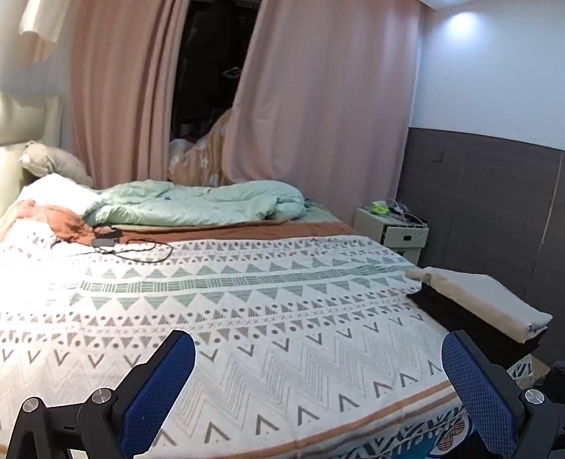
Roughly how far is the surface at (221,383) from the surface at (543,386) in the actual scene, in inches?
About 56.2 inches.
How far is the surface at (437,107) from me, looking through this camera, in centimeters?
About 195.0 centimeters.
